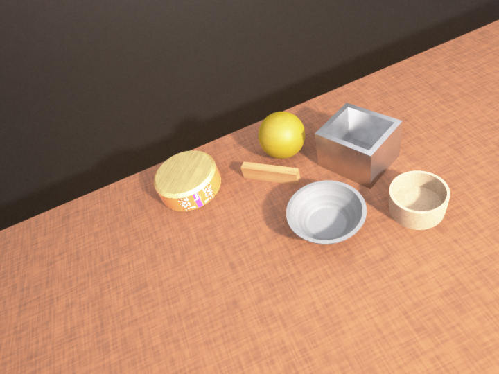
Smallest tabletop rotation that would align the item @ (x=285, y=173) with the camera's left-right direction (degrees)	21
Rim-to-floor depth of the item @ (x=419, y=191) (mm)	23
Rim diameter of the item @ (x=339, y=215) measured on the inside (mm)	78
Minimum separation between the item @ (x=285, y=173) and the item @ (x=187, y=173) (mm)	31
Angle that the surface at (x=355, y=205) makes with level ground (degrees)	55
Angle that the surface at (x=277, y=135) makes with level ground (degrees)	48
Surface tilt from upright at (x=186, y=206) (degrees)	0
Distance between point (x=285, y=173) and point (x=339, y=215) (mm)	87
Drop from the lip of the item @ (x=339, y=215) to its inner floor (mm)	24
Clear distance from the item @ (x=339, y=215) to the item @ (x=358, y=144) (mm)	29
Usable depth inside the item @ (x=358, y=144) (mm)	49
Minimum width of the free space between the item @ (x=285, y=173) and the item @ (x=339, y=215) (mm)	33
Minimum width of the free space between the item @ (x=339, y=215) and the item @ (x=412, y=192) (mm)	27
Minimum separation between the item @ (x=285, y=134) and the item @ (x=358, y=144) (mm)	24
